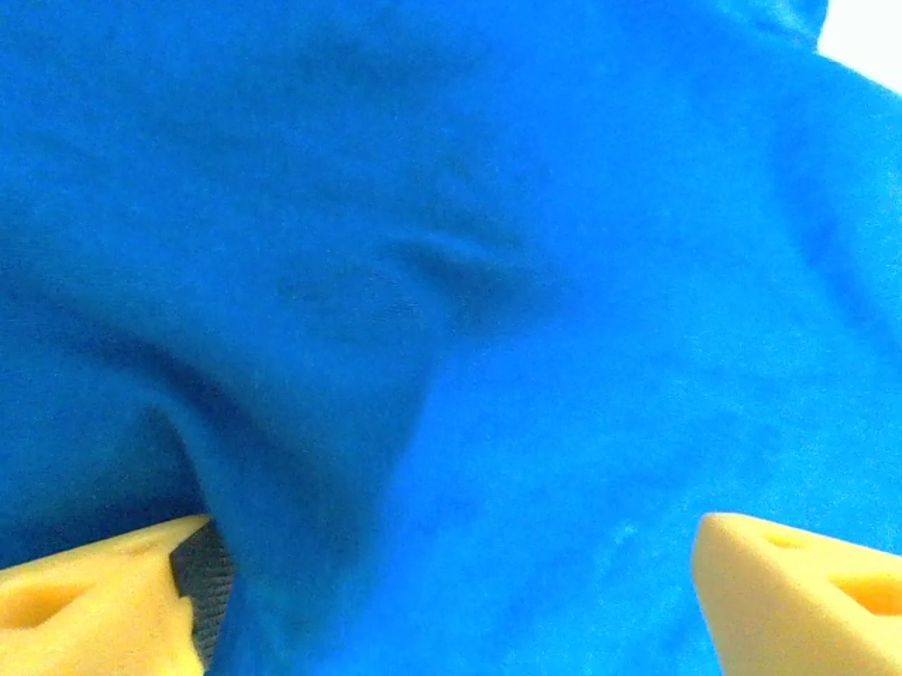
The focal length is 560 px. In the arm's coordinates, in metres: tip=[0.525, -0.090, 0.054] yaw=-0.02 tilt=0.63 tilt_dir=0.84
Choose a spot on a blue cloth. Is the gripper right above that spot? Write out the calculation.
Blue cloth: pixel (536, 282)
Going straight down, the gripper lands at: (410, 507)
Error right in the image ≈ 0.029 m
Error up in the image ≈ 0.048 m
Image right, in the arm's axes = (cos(yaw), sin(yaw)) = (cos(-0.02), sin(-0.02)) = (1.000, -0.020)
Image up, in the arm's axes = (-sin(yaw), cos(yaw)) = (0.020, 1.000)
Move = error right × image right + error up × image up = 0.029 × (1.000, -0.020) + 0.048 × (0.020, 1.000) = (0.030, 0.047) m
Target = tip + move = (0.525, -0.090) + (0.030, 0.047) = (0.555, -0.043) m
Distance to move = √(0.030² + 0.047²) = 0.056 m
Lined up (within 0.02 m)? 0.056 ≥ 0.02, so no
